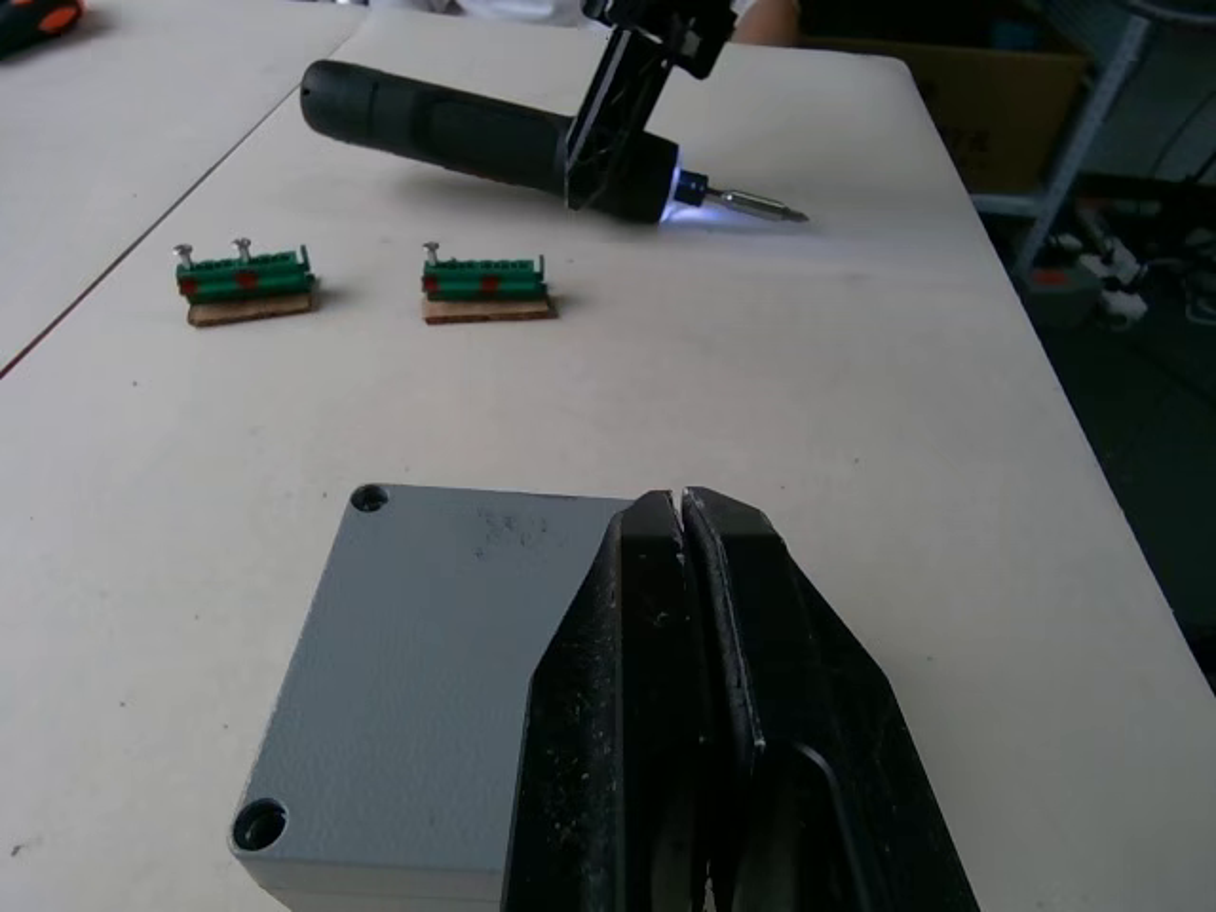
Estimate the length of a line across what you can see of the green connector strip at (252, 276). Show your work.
Actual size ≈ 4.8 cm
Opposite edges: (179, 288), (309, 268)
Size in the image = √((309 - 179)² + (288 - 268)²) = 132 px
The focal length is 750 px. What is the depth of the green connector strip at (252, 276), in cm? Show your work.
Depth = focal length × actual size / size in the image = 750 × 4.8 / 132 = 27.3 cm
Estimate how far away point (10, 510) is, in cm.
22.2
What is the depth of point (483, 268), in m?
0.291
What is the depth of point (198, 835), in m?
0.166
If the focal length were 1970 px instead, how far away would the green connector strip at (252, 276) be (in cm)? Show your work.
Depth = focal length × actual size / size in the image = 1970 × 4.8 / 132 = 71.6 cm
